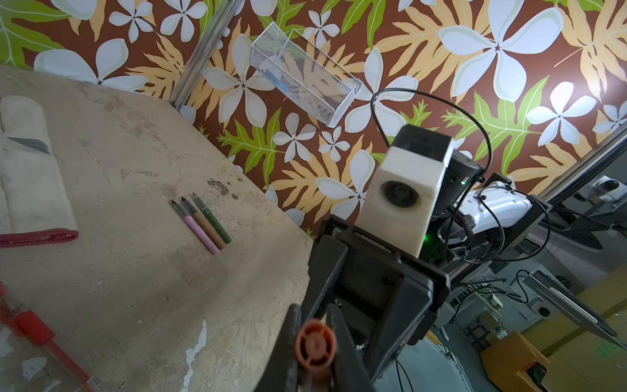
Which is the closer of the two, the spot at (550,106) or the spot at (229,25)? The spot at (550,106).
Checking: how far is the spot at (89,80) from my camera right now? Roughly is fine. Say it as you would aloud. Fifty centimetres.
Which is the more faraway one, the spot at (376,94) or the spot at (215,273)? The spot at (376,94).
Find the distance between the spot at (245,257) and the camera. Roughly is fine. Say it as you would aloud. Forty-two centimetres.
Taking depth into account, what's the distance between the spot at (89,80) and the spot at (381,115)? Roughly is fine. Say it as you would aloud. Seventy-three centimetres.
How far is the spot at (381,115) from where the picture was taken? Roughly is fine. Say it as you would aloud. Sixty-four centimetres.
